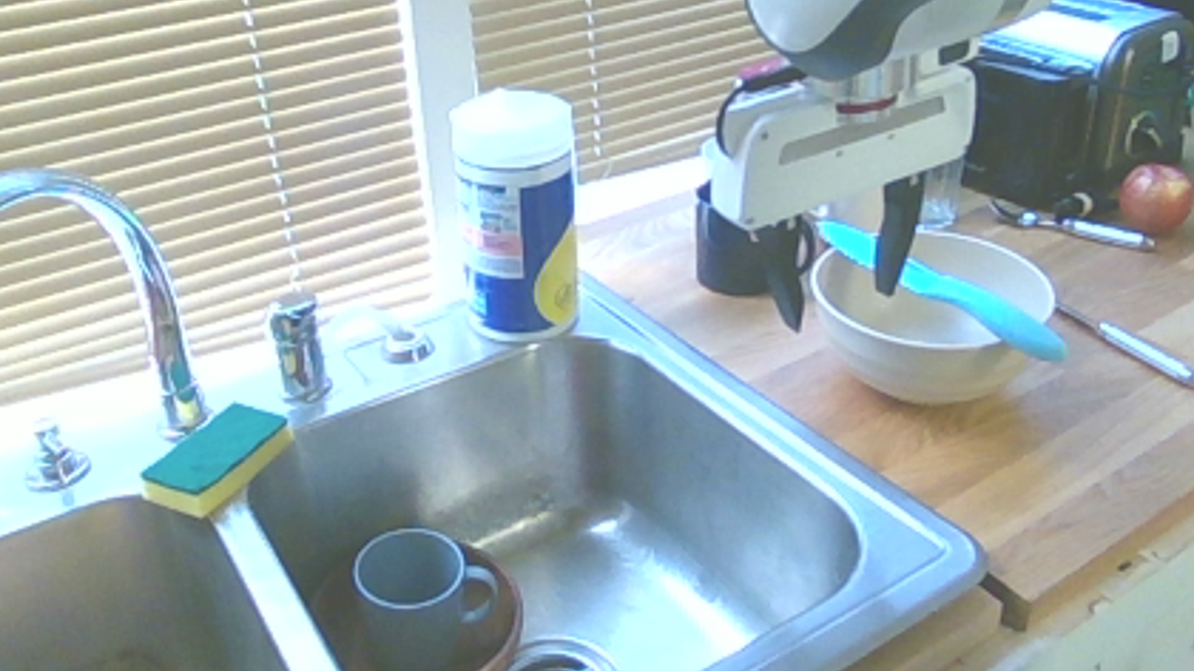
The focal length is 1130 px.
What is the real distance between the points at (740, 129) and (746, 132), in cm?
0.5
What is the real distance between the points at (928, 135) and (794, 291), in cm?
13.8
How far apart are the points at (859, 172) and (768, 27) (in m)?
0.20
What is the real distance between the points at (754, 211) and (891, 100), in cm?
11.3
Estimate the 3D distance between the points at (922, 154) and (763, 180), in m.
0.13
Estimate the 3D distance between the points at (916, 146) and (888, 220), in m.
0.06
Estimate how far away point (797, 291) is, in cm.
76.1
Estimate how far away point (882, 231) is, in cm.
79.9
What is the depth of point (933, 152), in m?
0.77
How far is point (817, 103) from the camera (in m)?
0.70
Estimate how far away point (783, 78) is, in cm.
69.7
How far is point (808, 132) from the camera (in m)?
0.71
